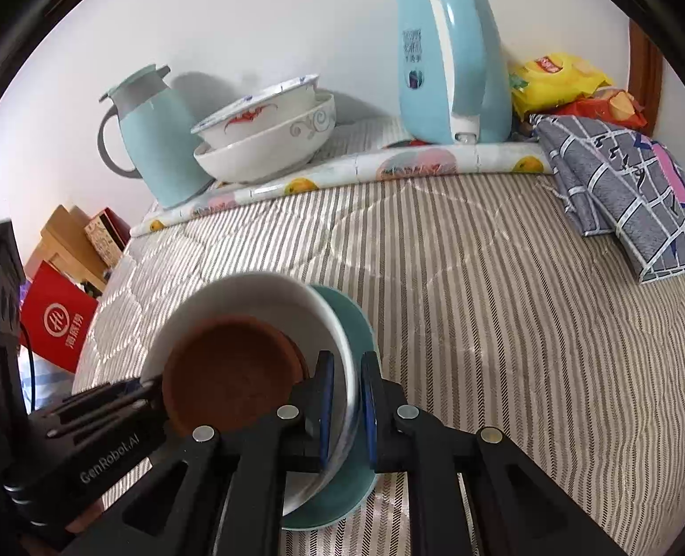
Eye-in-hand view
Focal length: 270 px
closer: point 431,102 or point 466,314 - Point 466,314
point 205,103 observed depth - 36.2 centimeters
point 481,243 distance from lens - 19.8 centimeters
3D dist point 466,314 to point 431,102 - 22.4 centimeters
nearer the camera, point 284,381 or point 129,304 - Point 284,381
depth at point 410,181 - 26.3 centimeters
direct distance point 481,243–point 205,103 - 47.8 centimeters
